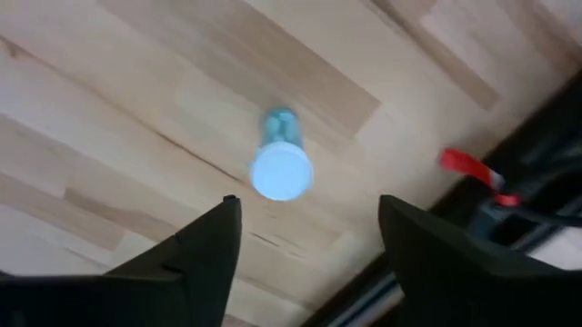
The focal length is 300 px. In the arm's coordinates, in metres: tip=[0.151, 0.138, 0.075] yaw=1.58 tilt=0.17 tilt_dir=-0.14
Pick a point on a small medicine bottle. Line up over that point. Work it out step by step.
Small medicine bottle: at (283, 170)
Going straight down, the gripper lands at: (311, 120)
Gap right in the image: about -0.014 m
Gap up in the image: about 0.003 m
Image right, in the arm's axes = (cos(yaw), sin(yaw)) = (cos(1.58), sin(1.58)) = (-0.009, 1.000)
Image up, in the arm's axes = (-sin(yaw), cos(yaw)) = (-1.000, -0.009)
Move = gap right * image right + gap up * image up = -0.014 * (-0.009, 1.000) + 0.003 * (-1.000, -0.009) = (-0.003, -0.014) m
Target = tip + move = (0.151, 0.138) + (-0.003, -0.014) = (0.148, 0.124) m
Distance to move = sqrt((-0.003)^2 + (-0.014)^2) = 0.014 m
Lined up to begin with (within 0.02 m)? 0.014 < 0.02, so yes
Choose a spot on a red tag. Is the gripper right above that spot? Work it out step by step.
Red tag: at (468, 168)
Going straight down, the gripper lands at: (311, 120)
Gap right in the image: about 0.103 m
Gap up in the image: about -0.028 m
Image right, in the arm's axes = (cos(yaw), sin(yaw)) = (cos(1.58), sin(1.58)) = (-0.009, 1.000)
Image up, in the arm's axes = (-sin(yaw), cos(yaw)) = (-1.000, -0.009)
Move = gap right * image right + gap up * image up = 0.103 * (-0.009, 1.000) + (-0.028) * (-1.000, -0.009) = (0.027, 0.103) m
Target = tip + move = (0.151, 0.138) + (0.027, 0.103) = (0.178, 0.241) m
Distance to move = sqrt(0.027^2 + 0.103^2) = 0.106 m
Lined up (within 0.02 m)? 0.106 >= 0.02, so no
